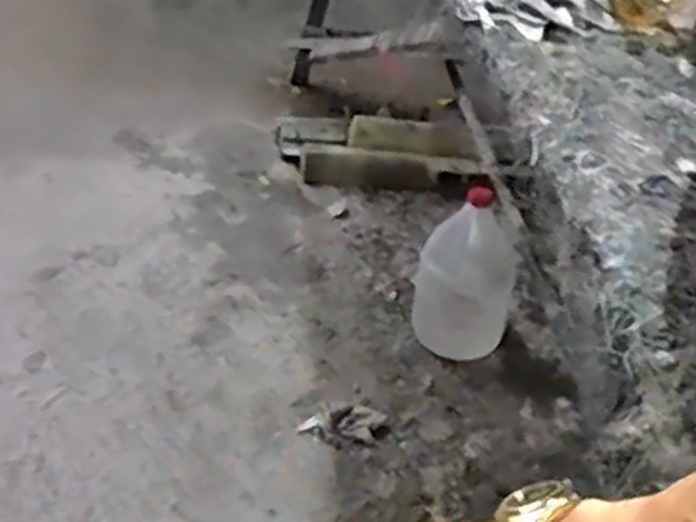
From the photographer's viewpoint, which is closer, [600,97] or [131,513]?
[600,97]

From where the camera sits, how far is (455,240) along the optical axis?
1.578 metres

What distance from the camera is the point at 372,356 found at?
163.7 cm

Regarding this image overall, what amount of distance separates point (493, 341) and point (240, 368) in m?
0.466

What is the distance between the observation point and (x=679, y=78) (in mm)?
954

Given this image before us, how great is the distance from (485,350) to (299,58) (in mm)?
1229

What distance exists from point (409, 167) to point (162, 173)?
603 mm

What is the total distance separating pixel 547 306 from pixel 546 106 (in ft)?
3.430

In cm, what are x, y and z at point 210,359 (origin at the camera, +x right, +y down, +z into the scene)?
(-25.2, 18.1, 159.2)

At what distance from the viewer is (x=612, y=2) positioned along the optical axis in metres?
1.035

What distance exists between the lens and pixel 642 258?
58.7 cm

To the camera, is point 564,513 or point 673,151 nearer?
point 564,513

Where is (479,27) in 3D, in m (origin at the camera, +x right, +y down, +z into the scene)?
(0.146, -0.261, 0.980)

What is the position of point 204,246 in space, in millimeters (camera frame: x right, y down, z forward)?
(-311, -32, 1883)

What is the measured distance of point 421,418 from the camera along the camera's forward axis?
1501 millimetres

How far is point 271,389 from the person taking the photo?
153.3 cm

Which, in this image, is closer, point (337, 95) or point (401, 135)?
point (401, 135)

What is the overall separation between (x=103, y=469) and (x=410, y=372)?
0.573 metres

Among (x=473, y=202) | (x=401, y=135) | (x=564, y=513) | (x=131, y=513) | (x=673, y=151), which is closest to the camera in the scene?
(x=564, y=513)

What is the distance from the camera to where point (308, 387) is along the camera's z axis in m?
1.533

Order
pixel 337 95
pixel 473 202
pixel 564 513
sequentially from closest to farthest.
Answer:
1. pixel 564 513
2. pixel 473 202
3. pixel 337 95

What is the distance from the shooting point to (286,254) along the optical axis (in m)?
1.896

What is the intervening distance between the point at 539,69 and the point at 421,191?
1.272m
